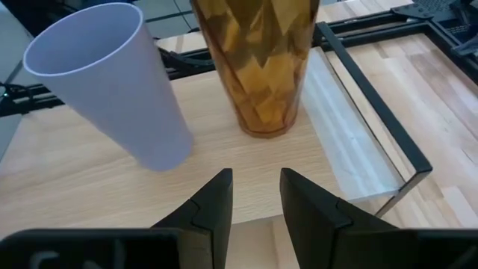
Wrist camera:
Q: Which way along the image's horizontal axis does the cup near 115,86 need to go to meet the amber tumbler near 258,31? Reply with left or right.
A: right
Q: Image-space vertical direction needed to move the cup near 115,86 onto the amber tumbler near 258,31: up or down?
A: up
